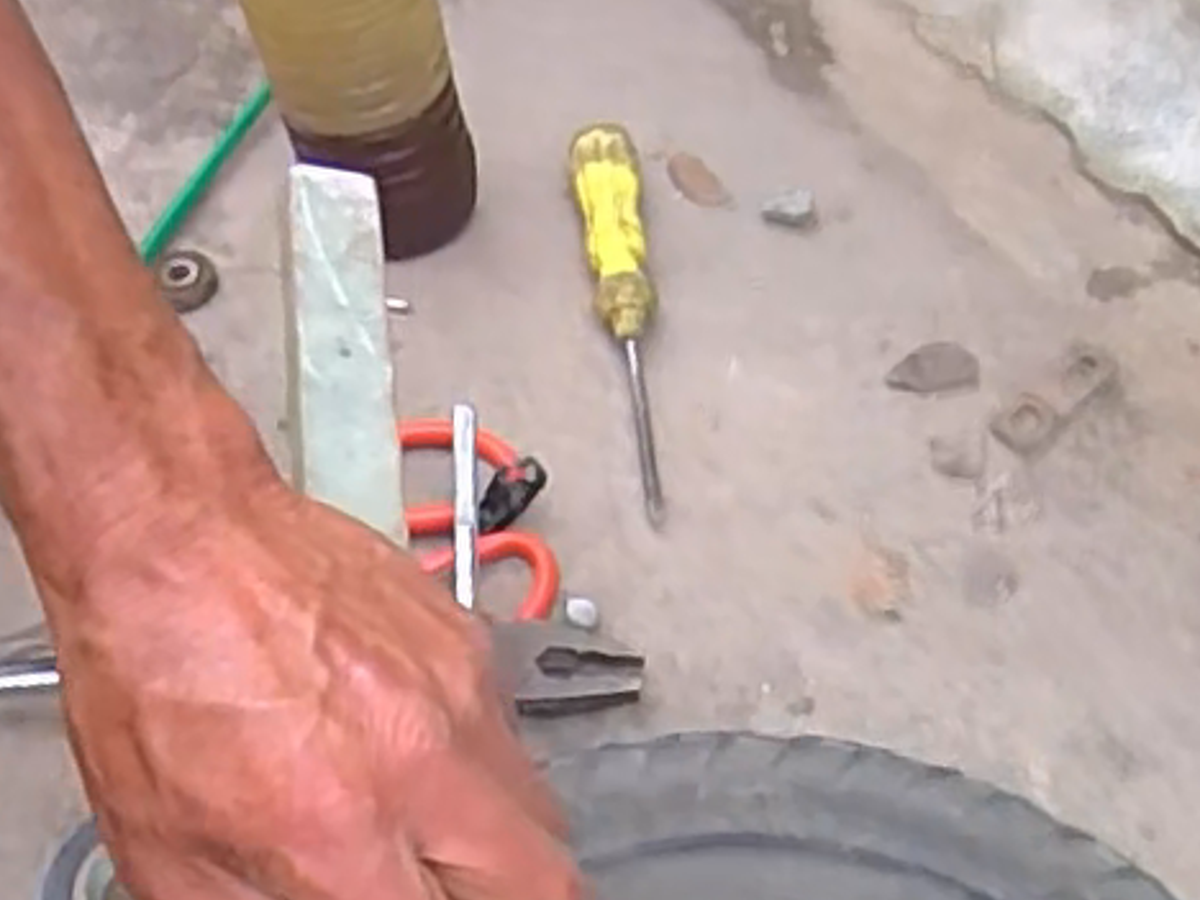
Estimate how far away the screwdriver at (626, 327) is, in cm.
62.3
